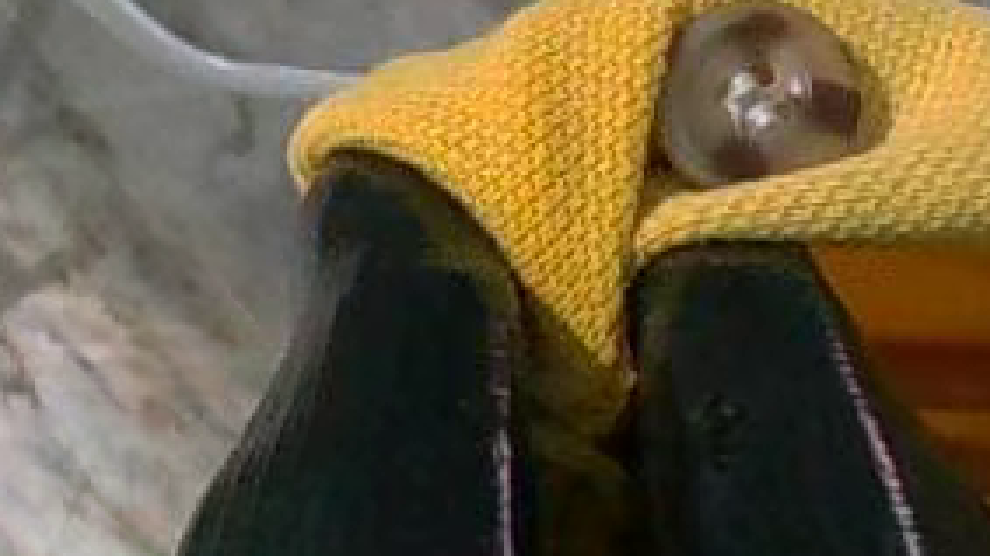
the round brownish screw-like fitting at x=764, y=85 est. width - 1.2 cm
distance from camera to the round brownish screw-like fitting at x=764, y=85 - 8.3 cm
